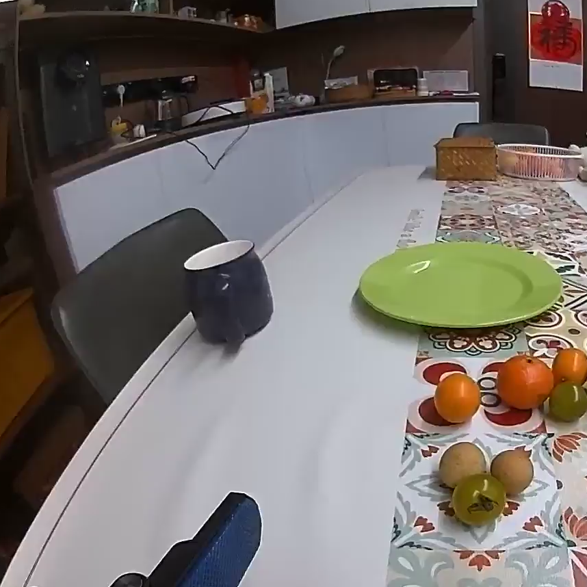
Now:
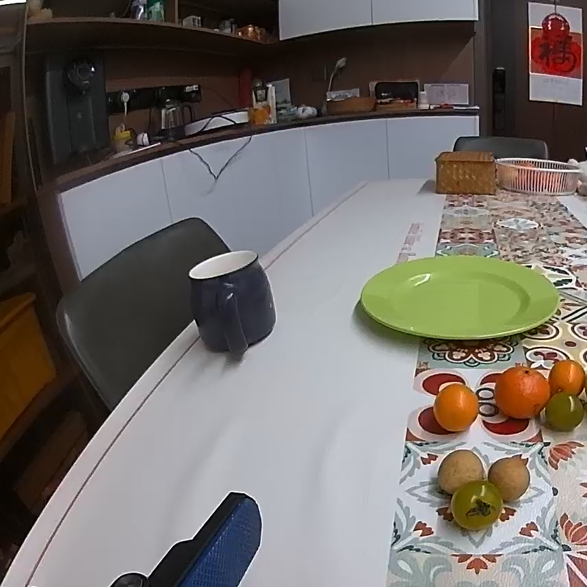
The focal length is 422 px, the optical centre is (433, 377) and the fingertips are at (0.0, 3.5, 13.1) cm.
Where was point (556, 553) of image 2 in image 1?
[561, 549]
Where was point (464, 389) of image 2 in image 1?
[466, 379]
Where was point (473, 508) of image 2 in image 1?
[475, 503]
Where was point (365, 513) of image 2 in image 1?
[363, 509]
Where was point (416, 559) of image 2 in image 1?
[417, 555]
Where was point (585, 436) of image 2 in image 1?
out of view
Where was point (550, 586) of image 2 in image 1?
[554, 583]
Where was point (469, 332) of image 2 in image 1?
[470, 319]
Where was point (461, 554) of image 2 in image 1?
[463, 550]
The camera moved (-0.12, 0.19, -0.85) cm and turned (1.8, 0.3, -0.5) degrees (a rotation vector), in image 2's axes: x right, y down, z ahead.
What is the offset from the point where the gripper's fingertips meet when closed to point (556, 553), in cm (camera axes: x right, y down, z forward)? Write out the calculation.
In image 1: (561, 549)
Lens distortion: too large to triangulate
Depth by eye ≈ 21.7 cm
Right of the camera ≈ 6.9 cm
Down from the camera ≈ 10.0 cm
From the fingertips = (right, down, depth) − fingertips = (6.9, 10.0, 21.7) − (0.0, 3.5, 13.1) = (6.9, 6.5, 8.6) cm
If I closed now, would that point be between the fingertips? no
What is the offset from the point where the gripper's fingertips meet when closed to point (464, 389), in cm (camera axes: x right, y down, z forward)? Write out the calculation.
In image 1: (466, 379)
Lens distortion: small
With the camera's turn undone = (466, 379) rotated by (-1.8, -0.3, 0.5) degrees = (464, 393)
Parallax in y = 393 − 389 = 4 px, too small to triangulate
Depth by eye ≈ 30.1 cm
Right of the camera = (x − centre x) × depth / focal length = (464 − 433) × 30.1 / 422 = 2.2 cm
Down from the camera = (y − centre y) × depth / focal length = (389 − 377) × 30.1 / 422 = 0.9 cm
From the fingertips = (right, down, depth) − fingertips = (2.2, 0.9, 30.1) − (0.0, 3.5, 13.1) = (2.2, -2.6, 17.0) cm
If I closed now, would that point be between the fingertips? no
